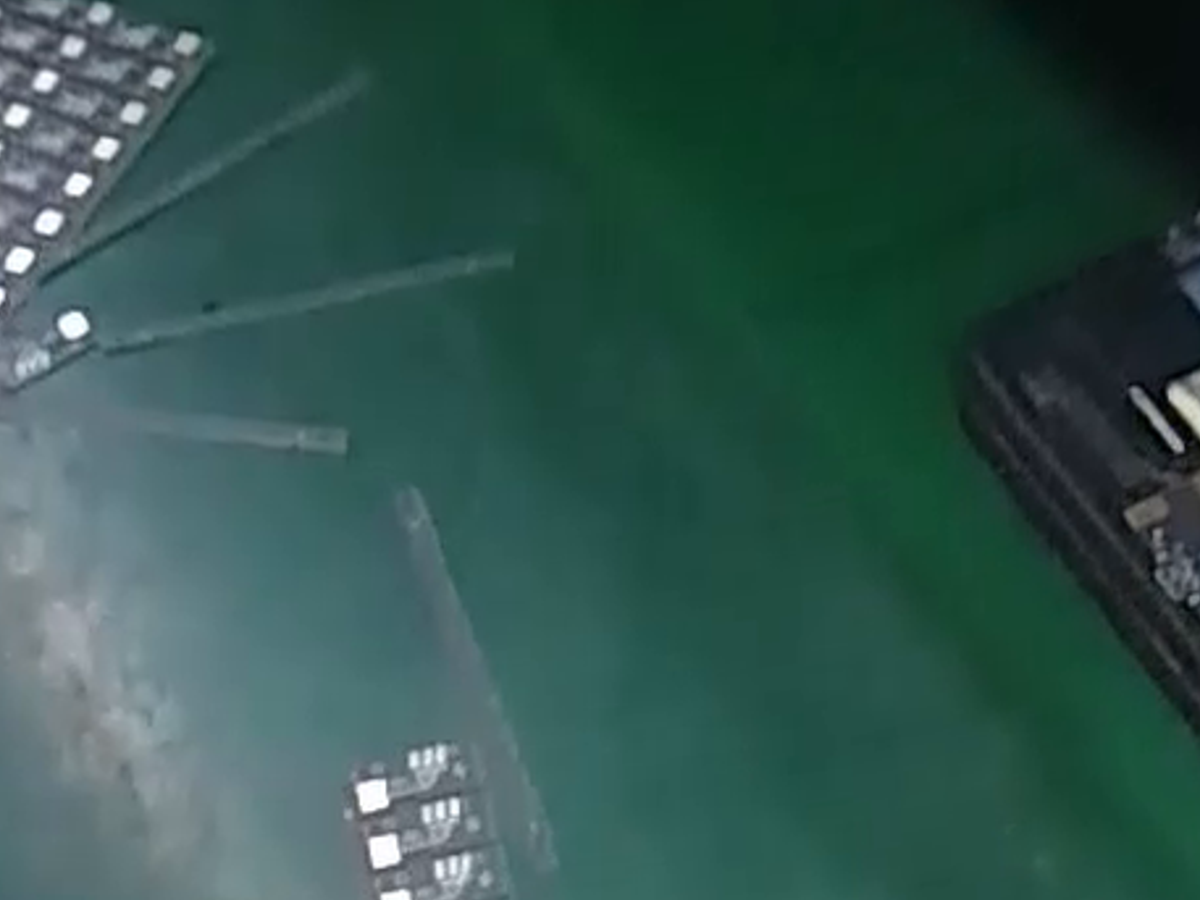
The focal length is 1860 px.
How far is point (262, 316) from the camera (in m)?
0.43
